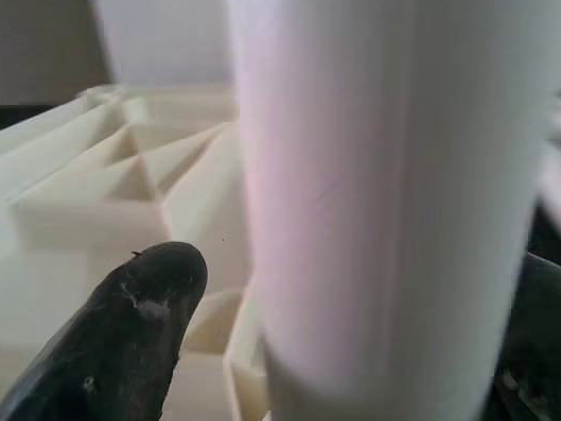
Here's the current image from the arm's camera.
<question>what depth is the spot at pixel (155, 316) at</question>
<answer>approximately 70 millimetres</answer>
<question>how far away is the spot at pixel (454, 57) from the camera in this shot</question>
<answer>approximately 41 millimetres</answer>
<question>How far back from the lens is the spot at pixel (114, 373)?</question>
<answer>approximately 61 millimetres</answer>
